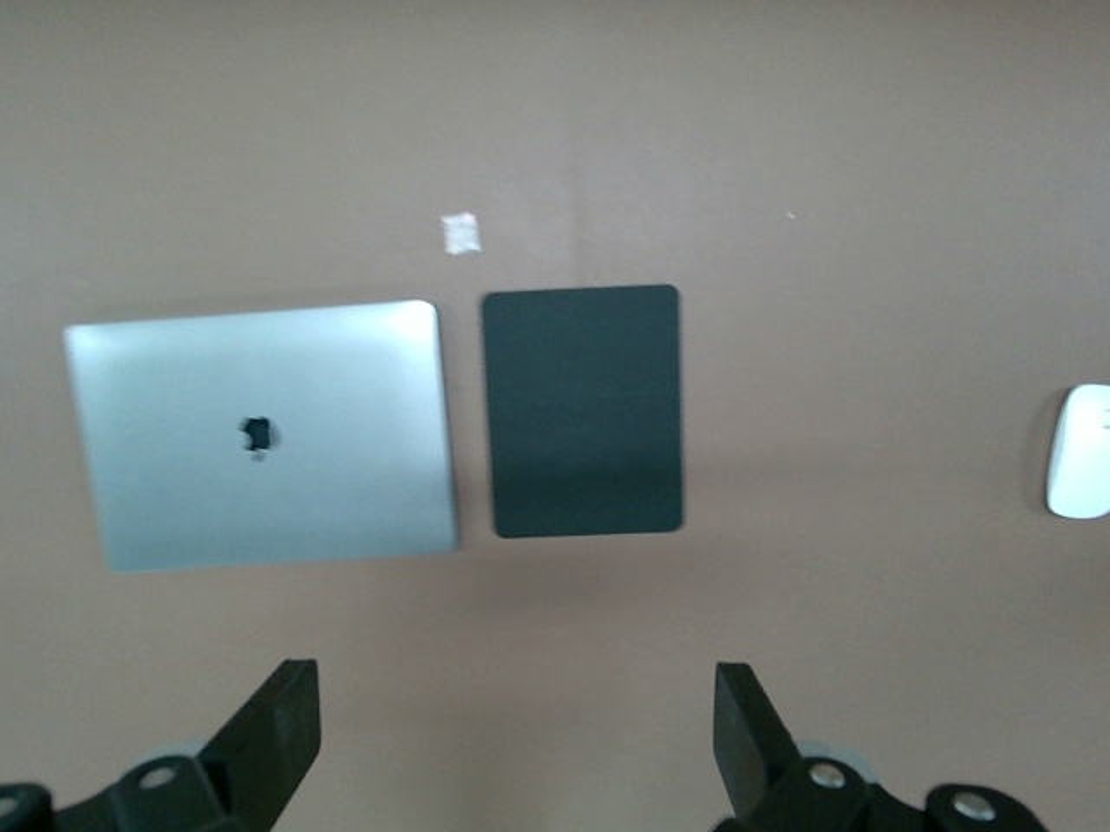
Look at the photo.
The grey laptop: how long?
My estimate is 31 cm.
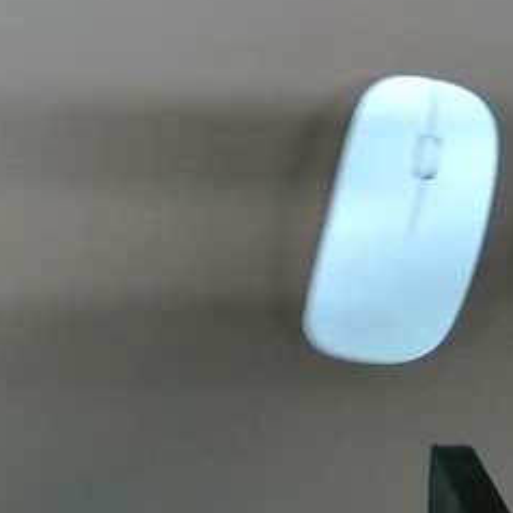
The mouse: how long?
My estimate is 12 cm.
